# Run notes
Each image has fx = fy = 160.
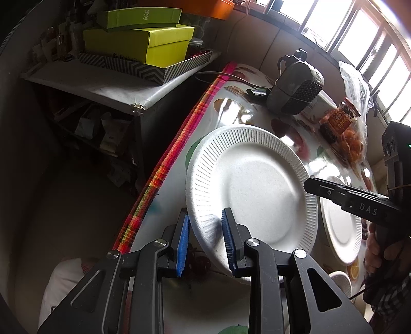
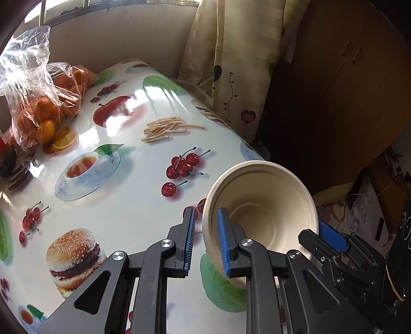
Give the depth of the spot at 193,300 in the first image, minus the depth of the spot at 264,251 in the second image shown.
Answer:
3.8cm
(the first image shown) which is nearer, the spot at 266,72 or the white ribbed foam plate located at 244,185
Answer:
the white ribbed foam plate located at 244,185
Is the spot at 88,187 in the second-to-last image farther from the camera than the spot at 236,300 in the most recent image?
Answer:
yes
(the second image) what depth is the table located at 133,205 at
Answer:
about 16.4cm
